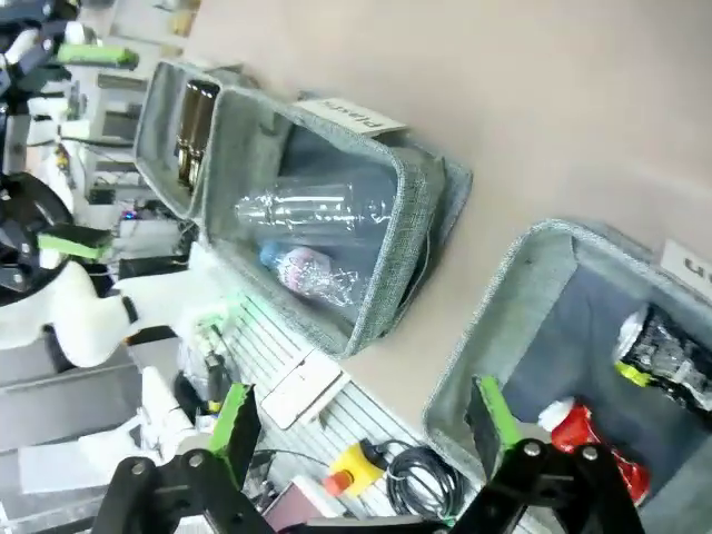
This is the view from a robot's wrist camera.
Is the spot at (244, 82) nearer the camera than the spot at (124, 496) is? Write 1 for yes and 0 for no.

0

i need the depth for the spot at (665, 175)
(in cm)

25.6 centimeters.

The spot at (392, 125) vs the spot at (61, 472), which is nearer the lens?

The spot at (392, 125).

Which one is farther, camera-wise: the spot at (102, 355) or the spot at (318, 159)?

The spot at (102, 355).

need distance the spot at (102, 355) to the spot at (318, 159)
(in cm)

54.6 centimeters.

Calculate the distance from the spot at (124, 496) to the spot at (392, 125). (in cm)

39.5 centimeters.

